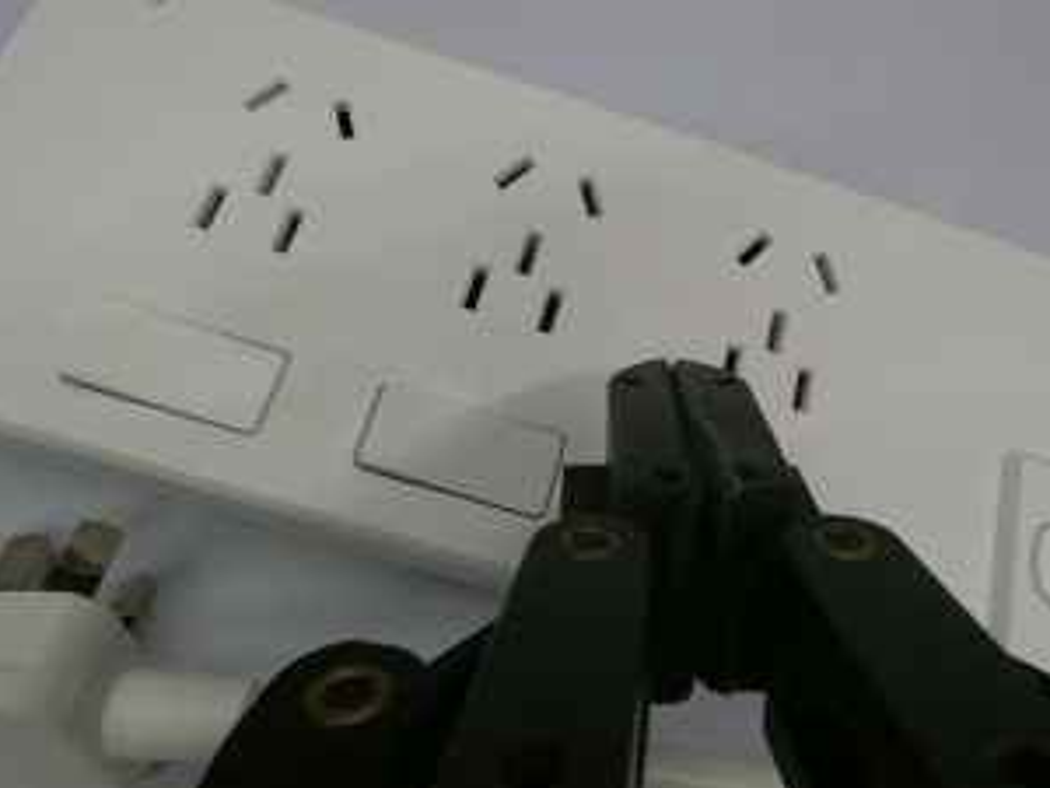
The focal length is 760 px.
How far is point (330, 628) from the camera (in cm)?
12.6
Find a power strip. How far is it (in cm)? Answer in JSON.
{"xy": [288, 260], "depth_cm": 12.0}
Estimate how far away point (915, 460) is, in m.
0.126
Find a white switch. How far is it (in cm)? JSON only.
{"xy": [442, 446], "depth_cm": 11.4}
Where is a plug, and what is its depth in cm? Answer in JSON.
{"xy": [29, 712], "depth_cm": 8.5}
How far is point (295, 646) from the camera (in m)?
0.125
